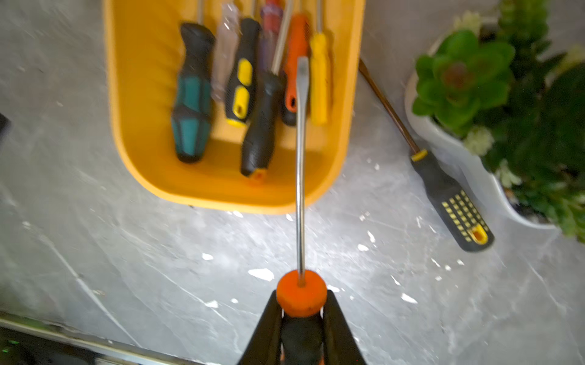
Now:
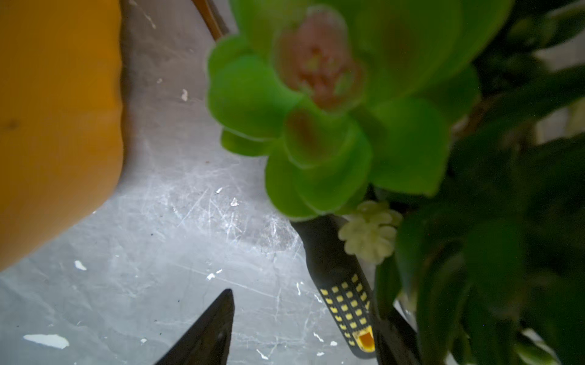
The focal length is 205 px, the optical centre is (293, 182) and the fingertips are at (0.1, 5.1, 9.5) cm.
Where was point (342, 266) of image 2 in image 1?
[454, 185]
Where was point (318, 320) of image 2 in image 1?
[434, 248]
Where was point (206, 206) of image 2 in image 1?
[360, 171]
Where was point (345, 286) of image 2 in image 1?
[458, 197]
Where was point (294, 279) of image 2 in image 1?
[415, 215]
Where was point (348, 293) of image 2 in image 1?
[460, 202]
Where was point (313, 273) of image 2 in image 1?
[433, 195]
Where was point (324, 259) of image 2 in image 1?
[442, 182]
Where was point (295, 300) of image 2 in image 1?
[417, 232]
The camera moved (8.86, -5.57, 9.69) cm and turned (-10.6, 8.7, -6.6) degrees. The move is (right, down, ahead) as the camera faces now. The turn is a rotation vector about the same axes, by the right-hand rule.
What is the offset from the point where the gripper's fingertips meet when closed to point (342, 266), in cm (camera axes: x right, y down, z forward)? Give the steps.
Match in image 1: (454, 185)
Lens distortion: small
Without the rotation = (454, 185) rotated by (10.6, -8.7, 6.6) degrees = (410, 164)
Parallax in y = 164 - 266 = -102 px
Pixels from centre = 164 - 182 = -18 px
Depth = (focal length × move down - pixels from centre × move ahead) / parallax = (205 × (-5.57) - (-18) × 9.69) / (-102) = (-1141.85 - (-174.42)) / (-102) = -967.43 / (-102) = 9.5 cm
Right of the camera ≈ 2.2 cm
Down from the camera ≈ 3.6 cm
Offset = (right, down, depth) - fingertips = (2.2, 3.6, 9.5) - (0.1, 5.1, 9.5) = (2.1, -1.5, 0.0) cm
Between the fingers? maybe
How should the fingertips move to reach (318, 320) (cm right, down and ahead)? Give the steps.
Match in image 1: (434, 248)
Lens distortion: small
Without the rotation = (434, 248) rotated by (10.6, -8.7, 6.6) degrees = (382, 216)
Parallax in y = 216 - 320 = -104 px
Pixels from centre = 216 - 182 = 34 px
Depth = (focal length × move down - pixels from centre × move ahead) / parallax = (205 × (-5.57) - 34 × 9.69) / (-104) = (-1141.85 - 329.46) / (-104) = -1471.31 / (-104) = 14.1 cm
Right of the camera ≈ 1.7 cm
Down from the camera ≈ 8.9 cm
Offset = (right, down, depth) - fingertips = (1.7, 8.9, 14.1) - (0.1, 5.1, 9.5) = (1.6, 3.8, 4.6) cm
Between the fingers? no
